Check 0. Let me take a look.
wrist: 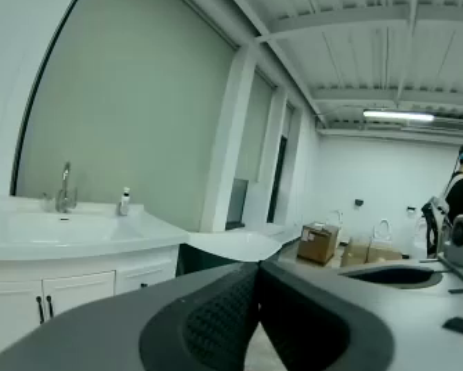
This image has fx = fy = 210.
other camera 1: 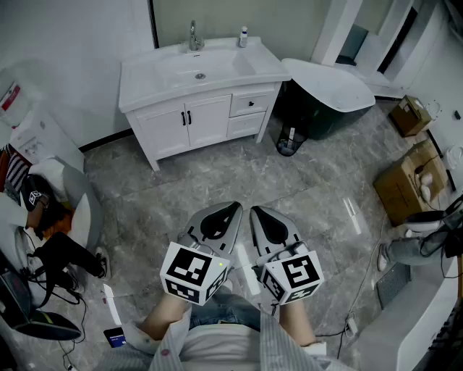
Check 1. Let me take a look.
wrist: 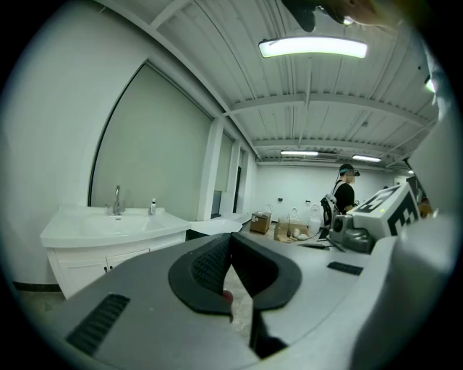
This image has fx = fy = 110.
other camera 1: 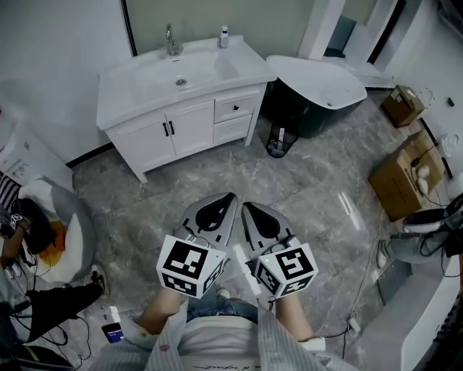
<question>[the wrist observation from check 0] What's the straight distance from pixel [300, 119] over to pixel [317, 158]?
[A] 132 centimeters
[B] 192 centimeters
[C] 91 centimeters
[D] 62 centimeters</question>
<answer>A</answer>
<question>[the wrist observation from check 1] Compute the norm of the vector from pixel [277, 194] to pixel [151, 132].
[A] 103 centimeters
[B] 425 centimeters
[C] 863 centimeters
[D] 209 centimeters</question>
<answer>B</answer>
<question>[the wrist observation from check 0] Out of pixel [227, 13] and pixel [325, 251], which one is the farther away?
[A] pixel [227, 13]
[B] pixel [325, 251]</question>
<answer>B</answer>
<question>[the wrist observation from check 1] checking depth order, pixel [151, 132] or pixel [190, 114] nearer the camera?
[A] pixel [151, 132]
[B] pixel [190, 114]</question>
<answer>A</answer>
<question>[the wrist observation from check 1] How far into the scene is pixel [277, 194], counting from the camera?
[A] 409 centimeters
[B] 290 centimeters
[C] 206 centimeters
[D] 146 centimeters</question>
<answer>A</answer>
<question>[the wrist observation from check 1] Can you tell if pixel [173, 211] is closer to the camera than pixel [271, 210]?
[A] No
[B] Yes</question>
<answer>B</answer>
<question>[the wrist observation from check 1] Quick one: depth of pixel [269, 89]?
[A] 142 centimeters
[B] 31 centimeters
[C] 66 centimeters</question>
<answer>A</answer>
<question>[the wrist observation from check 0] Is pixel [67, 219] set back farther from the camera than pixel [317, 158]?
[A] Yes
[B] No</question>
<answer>B</answer>
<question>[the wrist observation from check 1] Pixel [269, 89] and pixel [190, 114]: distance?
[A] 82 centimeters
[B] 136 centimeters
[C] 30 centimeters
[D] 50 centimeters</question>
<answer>B</answer>
